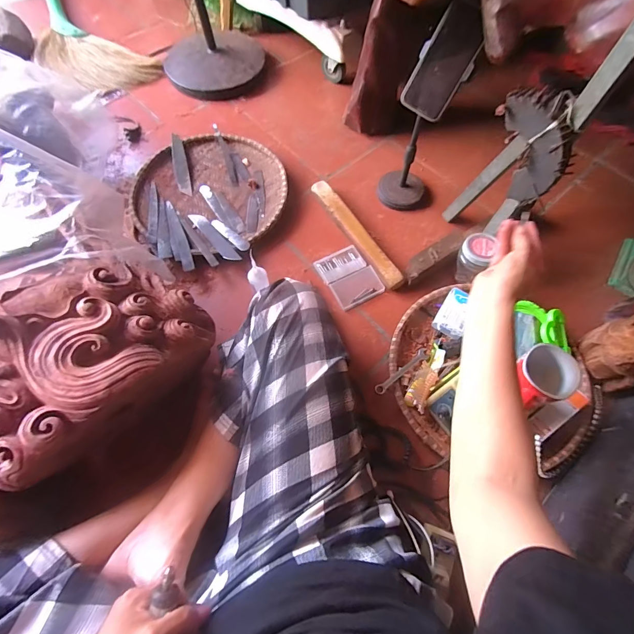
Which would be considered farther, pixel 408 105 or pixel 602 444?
pixel 408 105

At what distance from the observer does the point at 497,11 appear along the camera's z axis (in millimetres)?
483

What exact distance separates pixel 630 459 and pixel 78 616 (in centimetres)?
70.0

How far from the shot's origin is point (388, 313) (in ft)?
2.27

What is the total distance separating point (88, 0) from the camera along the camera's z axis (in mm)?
1130

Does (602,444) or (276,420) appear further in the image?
(602,444)

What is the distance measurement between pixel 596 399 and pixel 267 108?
3.210 ft

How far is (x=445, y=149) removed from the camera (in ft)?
3.33

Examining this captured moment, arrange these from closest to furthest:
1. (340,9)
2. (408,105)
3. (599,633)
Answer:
(599,633)
(408,105)
(340,9)

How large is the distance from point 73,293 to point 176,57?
0.83 meters

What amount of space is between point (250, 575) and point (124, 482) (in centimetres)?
34.5

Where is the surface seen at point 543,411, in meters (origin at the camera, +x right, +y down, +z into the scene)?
(0.373, 0.156, 0.569)

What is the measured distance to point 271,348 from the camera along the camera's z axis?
50.1 centimetres

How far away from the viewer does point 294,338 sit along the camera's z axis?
1.660 feet

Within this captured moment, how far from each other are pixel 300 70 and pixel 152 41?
45.2 cm

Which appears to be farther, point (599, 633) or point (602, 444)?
point (602, 444)

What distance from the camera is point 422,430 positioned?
1.900 feet

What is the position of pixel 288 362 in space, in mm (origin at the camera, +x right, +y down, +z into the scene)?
(-38, 63, 492)

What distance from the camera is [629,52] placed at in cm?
36.6

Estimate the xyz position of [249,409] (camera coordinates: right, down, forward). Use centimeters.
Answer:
(-9.2, 12.8, 49.2)

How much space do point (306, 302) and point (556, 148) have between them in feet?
1.27

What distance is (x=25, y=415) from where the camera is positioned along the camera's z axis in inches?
16.42

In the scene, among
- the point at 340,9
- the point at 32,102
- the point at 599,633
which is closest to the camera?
the point at 599,633
